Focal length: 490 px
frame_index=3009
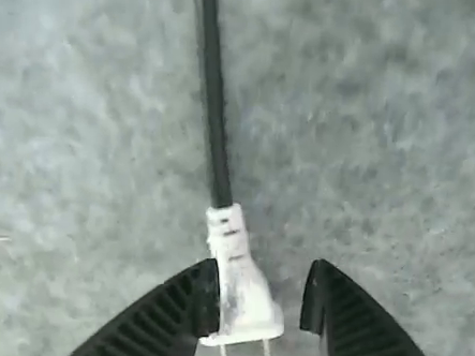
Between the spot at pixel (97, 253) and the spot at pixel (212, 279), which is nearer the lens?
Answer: spot at pixel (212, 279)
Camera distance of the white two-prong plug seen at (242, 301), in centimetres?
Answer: 13.2
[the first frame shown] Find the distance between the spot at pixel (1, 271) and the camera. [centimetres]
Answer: 14.7
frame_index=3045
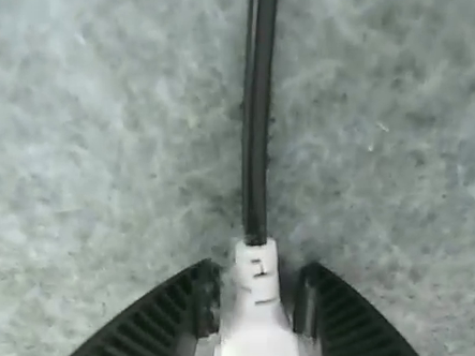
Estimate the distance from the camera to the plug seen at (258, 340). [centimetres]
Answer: 11.6
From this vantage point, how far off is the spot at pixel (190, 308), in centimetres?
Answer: 10.7
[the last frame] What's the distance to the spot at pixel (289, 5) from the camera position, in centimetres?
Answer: 9.3
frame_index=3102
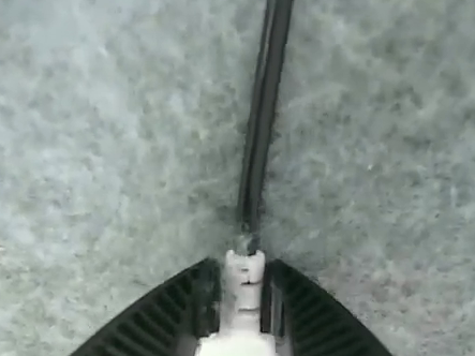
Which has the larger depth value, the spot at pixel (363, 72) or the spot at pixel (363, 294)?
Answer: spot at pixel (363, 294)
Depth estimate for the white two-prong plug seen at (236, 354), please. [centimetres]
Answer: 12.0
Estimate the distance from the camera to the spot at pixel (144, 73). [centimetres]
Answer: 10.5
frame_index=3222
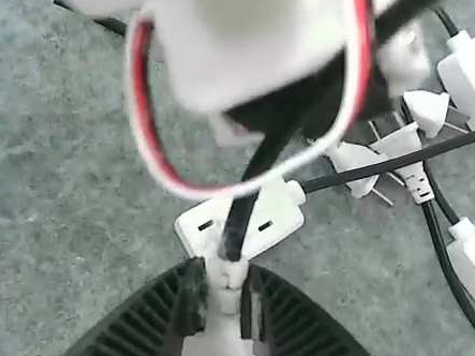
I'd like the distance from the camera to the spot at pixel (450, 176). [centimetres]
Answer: 25.6
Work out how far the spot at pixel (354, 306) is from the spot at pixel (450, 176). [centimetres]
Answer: 8.9
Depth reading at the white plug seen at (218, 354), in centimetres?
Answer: 13.0
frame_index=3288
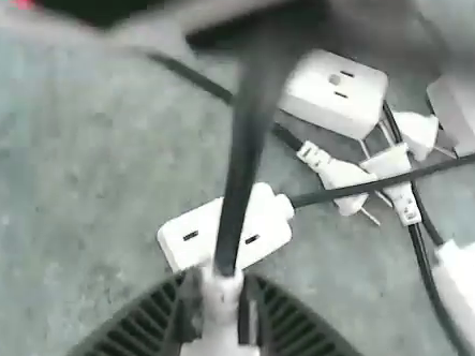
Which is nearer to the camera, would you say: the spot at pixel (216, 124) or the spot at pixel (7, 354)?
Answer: spot at pixel (7, 354)
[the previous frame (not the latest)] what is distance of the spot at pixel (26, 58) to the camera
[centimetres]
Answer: 21.5
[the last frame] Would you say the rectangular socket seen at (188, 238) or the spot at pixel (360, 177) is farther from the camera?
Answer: spot at pixel (360, 177)
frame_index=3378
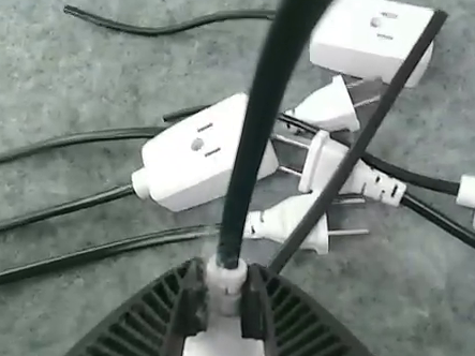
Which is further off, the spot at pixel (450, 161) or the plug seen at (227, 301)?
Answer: spot at pixel (450, 161)
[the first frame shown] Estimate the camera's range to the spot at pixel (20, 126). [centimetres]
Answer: 13.2
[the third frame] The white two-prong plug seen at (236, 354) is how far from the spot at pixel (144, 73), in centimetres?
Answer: 7.1
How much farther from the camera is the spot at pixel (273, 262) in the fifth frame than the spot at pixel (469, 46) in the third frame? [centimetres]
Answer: 11.8
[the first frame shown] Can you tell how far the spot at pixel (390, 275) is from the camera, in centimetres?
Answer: 14.0
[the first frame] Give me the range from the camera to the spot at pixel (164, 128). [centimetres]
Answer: 13.0
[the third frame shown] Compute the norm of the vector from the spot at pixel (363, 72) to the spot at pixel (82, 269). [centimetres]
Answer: 8.5
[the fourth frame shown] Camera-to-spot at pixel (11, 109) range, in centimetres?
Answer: 20.8
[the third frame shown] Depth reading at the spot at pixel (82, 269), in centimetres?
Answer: 12.7
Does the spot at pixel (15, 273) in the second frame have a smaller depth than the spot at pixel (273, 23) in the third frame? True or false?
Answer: false
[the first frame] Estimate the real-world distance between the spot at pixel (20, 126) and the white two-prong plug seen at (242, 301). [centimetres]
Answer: 7.6
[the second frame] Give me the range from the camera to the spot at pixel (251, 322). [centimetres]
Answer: 11.5
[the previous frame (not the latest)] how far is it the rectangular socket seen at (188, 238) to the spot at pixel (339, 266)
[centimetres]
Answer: 7.8
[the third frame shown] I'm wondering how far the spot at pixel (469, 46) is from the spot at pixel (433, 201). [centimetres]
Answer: 3.5
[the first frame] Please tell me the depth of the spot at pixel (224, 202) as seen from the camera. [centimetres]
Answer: 13.3
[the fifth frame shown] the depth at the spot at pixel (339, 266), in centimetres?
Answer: 22.6
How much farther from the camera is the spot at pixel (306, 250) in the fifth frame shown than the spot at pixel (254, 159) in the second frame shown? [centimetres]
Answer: 11.9
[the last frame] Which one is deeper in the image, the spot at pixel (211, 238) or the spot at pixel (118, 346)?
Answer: spot at pixel (211, 238)
